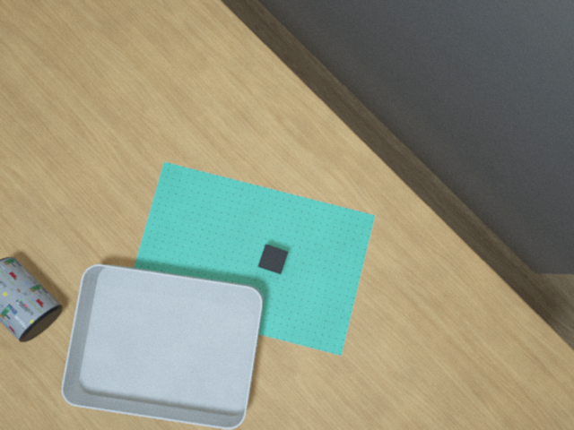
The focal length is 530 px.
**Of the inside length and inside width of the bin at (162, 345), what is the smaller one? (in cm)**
19.7

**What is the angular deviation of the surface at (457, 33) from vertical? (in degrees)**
0

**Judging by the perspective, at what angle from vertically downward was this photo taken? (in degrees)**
6

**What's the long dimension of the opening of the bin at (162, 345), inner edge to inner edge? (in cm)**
25.8

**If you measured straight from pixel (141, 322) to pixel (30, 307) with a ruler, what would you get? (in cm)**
15.8

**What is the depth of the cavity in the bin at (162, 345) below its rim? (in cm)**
6.0

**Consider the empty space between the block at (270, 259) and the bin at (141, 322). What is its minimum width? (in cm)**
3.0

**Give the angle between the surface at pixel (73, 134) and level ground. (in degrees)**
0

